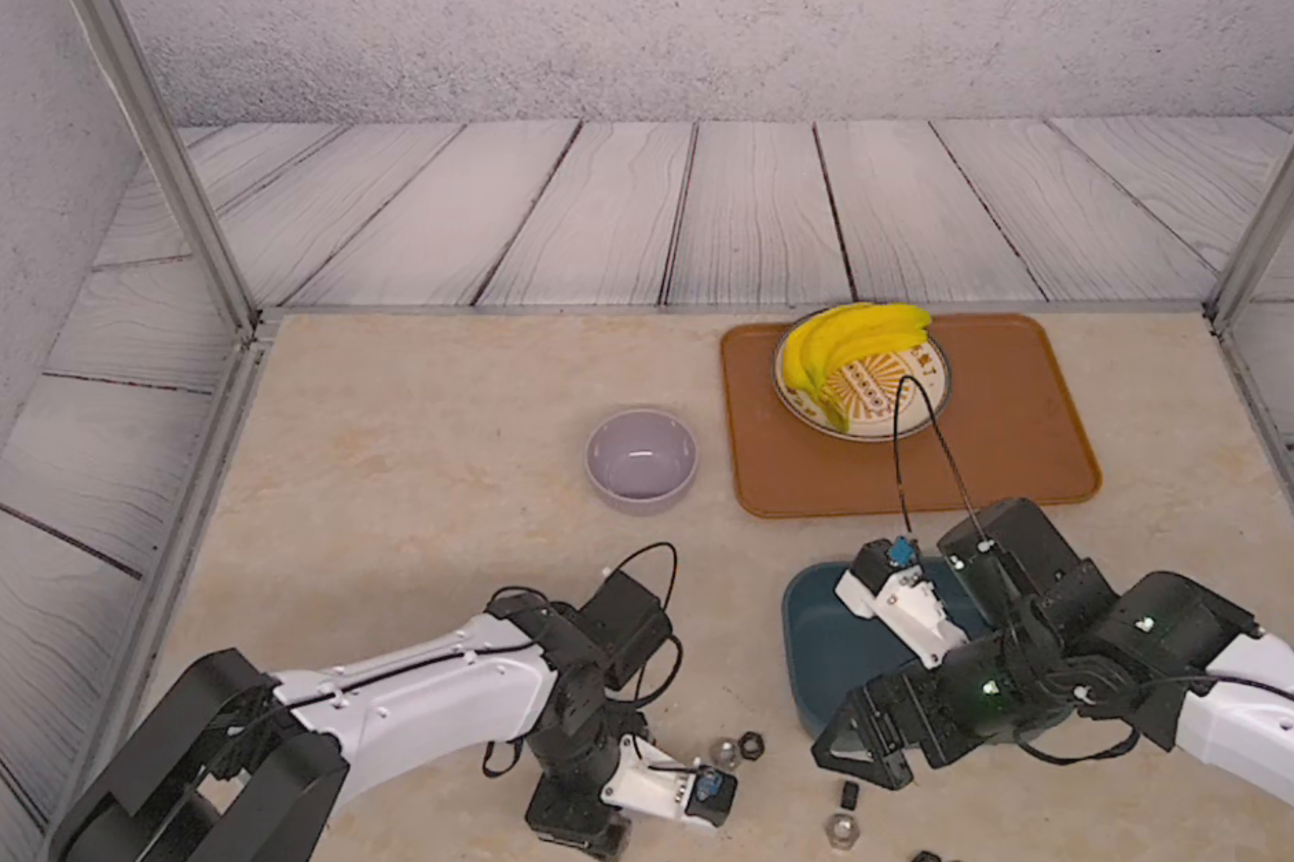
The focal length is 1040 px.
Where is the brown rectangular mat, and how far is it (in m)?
(1014, 409), 1.122 m
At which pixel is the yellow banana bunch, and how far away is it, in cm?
(817, 344), 111.7 cm
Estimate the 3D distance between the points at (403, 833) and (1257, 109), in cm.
107.2
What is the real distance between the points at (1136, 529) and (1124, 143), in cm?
40.5
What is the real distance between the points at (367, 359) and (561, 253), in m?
0.256
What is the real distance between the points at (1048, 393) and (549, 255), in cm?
58.6
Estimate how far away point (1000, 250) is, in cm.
121.1
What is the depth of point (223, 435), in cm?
115.5
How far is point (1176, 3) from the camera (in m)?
0.979
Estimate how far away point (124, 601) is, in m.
1.025
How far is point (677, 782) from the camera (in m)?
0.746
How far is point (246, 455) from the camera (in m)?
1.126
